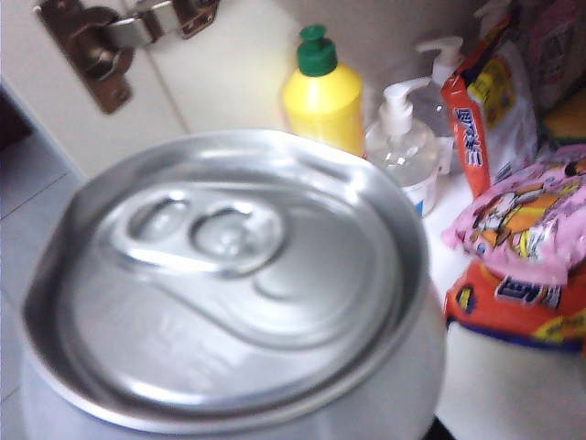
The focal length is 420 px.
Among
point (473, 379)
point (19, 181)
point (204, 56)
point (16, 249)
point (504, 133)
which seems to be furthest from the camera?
point (19, 181)

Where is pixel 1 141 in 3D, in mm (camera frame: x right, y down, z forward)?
(-1028, -266, 1444)

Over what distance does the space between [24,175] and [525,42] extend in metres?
1.435

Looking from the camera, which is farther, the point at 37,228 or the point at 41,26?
the point at 37,228

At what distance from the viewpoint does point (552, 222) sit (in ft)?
0.943

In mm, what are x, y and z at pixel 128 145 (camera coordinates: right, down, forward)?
(-104, -45, 256)

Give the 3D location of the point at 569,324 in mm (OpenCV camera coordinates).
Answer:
(180, 71, 277)

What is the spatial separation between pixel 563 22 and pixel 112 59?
442 millimetres

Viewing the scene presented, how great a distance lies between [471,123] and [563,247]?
0.136 metres

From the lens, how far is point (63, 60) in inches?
8.21

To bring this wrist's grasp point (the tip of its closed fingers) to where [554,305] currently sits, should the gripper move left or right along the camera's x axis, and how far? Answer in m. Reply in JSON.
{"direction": "right", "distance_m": 0.185}

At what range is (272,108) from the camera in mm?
329

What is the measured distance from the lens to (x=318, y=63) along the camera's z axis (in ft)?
0.942

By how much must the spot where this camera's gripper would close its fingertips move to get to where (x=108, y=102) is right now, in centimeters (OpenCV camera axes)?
(-9.7, -10.2, 13.7)

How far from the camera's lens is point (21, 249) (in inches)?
43.79

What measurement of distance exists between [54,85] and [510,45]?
378mm

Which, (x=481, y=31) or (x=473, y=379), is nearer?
(x=473, y=379)

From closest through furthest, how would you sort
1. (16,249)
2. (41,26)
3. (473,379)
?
1. (41,26)
2. (473,379)
3. (16,249)

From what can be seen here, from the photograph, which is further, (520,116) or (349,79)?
(520,116)

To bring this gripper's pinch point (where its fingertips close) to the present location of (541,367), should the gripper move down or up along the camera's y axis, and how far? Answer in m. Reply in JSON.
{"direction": "down", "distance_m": 0.082}

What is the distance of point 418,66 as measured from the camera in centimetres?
42.8

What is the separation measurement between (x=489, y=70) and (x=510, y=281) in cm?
18.7

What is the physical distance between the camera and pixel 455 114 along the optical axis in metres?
0.371

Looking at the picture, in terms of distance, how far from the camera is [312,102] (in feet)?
0.977

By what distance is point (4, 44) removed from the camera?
187 millimetres

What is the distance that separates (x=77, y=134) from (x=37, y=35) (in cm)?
5.3

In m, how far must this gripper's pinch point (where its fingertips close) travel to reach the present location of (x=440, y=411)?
0.292
